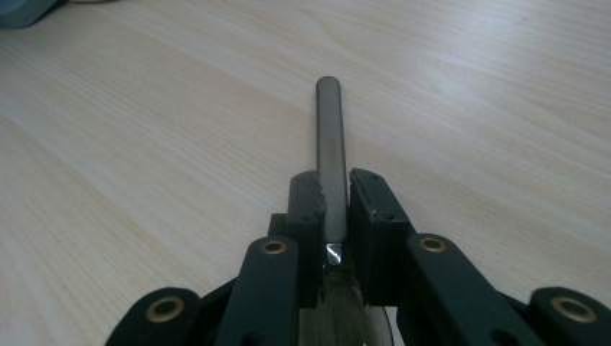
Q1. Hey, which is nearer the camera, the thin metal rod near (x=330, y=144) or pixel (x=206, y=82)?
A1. The thin metal rod near (x=330, y=144).

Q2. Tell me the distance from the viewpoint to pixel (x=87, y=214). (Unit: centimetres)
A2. About 12.2 cm.

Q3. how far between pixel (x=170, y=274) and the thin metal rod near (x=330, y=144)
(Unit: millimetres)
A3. About 72 mm.

